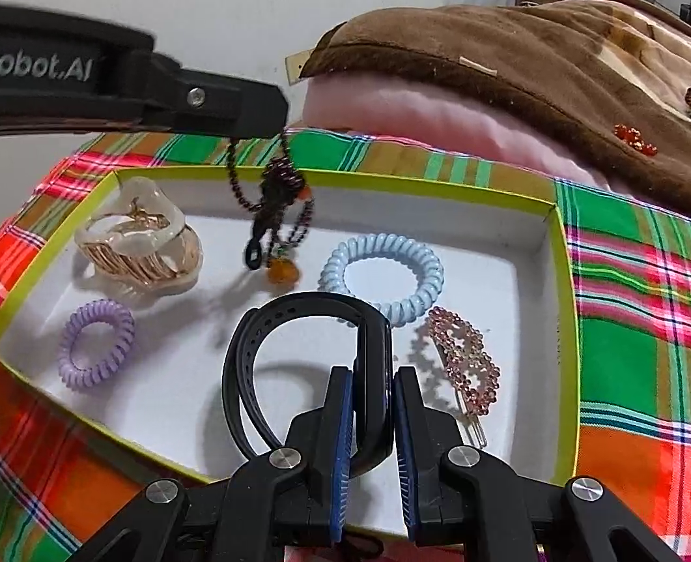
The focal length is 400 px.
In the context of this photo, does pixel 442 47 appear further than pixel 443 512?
Yes

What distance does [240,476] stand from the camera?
71 millimetres

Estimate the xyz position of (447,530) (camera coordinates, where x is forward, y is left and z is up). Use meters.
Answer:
(0.063, -0.018, -0.047)

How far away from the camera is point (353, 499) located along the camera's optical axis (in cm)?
12.8

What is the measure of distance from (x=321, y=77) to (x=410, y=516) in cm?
45.8

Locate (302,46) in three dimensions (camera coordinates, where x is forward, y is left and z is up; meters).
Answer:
(1.023, 0.133, 0.679)

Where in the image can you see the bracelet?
[278, 214]

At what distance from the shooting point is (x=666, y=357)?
14.3cm

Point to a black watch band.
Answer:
[307,357]

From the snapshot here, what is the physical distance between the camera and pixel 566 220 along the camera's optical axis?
20.5 cm

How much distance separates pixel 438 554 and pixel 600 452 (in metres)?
0.074

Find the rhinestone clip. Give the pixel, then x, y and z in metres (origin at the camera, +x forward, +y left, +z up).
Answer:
[464,364], at (0.155, -0.048, -0.034)

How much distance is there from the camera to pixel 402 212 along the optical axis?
0.200 m

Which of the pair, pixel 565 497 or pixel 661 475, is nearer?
pixel 565 497

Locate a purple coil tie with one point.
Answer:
(97,342)

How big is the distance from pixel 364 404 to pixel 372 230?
0.118 meters

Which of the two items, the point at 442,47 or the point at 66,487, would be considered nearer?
the point at 66,487

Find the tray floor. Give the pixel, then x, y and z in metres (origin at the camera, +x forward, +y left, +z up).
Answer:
(503, 298), at (0.176, -0.073, -0.008)

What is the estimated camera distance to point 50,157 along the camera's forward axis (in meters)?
0.683

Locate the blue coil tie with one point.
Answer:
(383, 277)

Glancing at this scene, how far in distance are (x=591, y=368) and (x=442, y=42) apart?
355 millimetres

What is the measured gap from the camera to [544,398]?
133mm

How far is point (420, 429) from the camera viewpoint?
0.088 m
